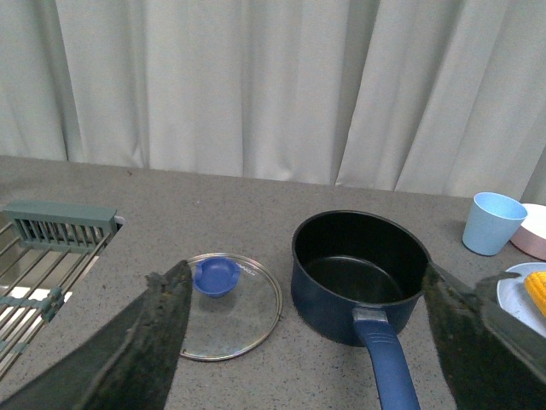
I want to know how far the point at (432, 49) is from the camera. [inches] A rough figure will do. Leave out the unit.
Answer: 22
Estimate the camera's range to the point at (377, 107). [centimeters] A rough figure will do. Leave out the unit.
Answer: 61
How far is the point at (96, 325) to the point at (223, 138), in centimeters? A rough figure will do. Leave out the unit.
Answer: 41
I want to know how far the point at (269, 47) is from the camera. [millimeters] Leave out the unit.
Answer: 587
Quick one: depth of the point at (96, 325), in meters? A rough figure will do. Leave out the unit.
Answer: 0.40
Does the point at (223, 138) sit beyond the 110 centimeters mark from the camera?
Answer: no
